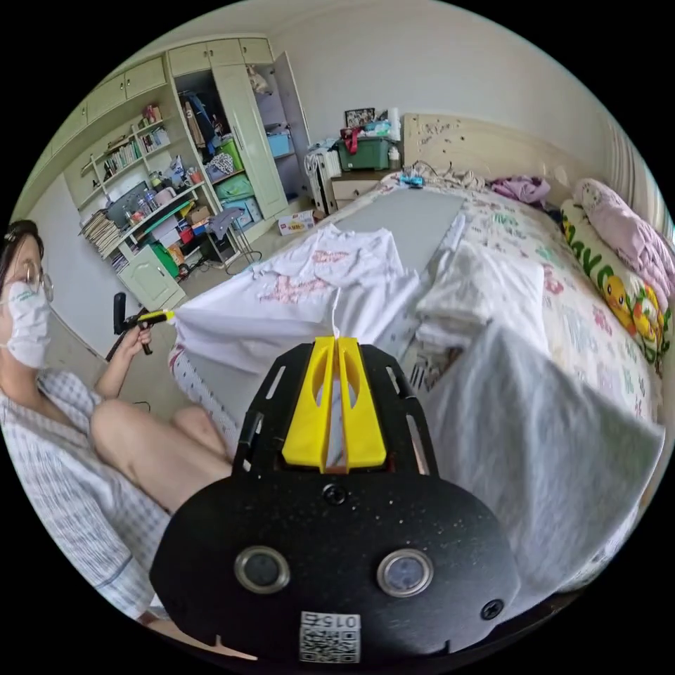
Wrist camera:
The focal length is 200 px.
Input: At which pixel can you see the grey mat, and how far away, in mm? Not visible? Then just say "not visible".
Output: (x=415, y=215), 710 mm
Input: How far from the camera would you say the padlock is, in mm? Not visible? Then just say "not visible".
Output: not visible
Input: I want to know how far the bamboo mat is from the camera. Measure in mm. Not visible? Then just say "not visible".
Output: not visible
